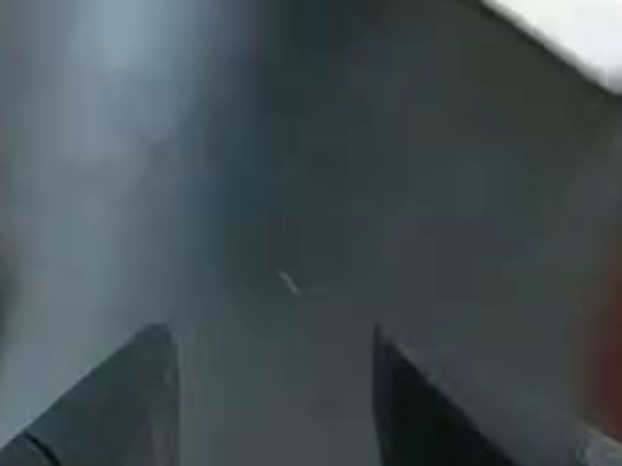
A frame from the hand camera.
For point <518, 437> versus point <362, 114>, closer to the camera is point <518, 437>.
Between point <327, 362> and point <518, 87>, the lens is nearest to point <327, 362>.
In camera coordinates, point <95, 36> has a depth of thirty-six centimetres.
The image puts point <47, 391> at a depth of thirty centimetres.
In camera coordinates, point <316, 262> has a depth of thirty-four centimetres.
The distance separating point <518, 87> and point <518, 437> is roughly thirty-five centimetres.
